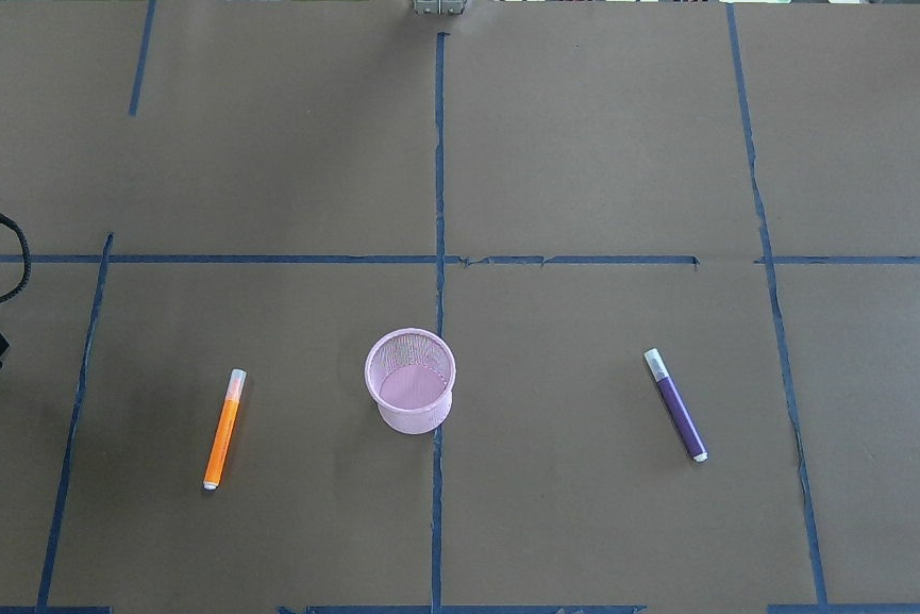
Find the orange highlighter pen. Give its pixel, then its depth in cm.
(219, 449), 80.3 cm
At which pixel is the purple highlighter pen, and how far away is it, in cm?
(674, 404), 82.6 cm
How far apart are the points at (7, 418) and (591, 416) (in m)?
0.647
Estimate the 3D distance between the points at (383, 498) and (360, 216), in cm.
34.9
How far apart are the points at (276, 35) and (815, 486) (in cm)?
88.5
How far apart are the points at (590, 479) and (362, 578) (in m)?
0.263
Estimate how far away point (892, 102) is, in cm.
98.4
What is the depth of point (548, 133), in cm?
96.7
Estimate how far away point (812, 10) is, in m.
1.036
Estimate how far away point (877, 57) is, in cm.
101.9
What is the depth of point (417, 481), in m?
0.798
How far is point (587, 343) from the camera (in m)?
0.861
